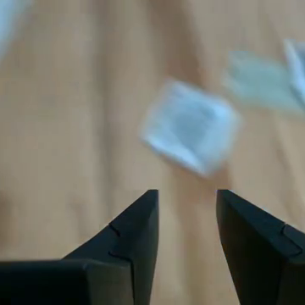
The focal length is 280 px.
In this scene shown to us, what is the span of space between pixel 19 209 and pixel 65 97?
3.38 inches

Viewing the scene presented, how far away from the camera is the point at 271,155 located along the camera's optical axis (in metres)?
0.193

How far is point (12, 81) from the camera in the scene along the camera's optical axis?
0.701 feet

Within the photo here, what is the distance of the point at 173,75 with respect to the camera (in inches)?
8.59

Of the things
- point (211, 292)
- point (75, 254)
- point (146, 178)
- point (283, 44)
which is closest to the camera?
point (75, 254)

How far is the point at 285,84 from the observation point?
0.217m

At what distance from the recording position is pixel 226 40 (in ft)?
0.768

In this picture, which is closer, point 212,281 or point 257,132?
point 212,281

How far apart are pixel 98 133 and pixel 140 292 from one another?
5.59 inches

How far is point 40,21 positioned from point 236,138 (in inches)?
7.54

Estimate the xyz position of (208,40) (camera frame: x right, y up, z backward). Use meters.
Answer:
(0.048, 0.097, -0.234)

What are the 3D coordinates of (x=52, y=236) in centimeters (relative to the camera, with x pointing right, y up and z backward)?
(-6.1, -5.1, -17.0)

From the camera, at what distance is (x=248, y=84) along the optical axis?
21.6 centimetres

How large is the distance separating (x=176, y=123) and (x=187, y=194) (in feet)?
0.175

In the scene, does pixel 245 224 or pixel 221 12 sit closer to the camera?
pixel 245 224

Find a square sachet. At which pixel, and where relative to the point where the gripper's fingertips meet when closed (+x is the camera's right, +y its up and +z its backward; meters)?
(190, 127), offset (0.013, 0.037, -0.091)

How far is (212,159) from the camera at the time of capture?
7.48 inches

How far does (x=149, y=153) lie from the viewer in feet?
0.628
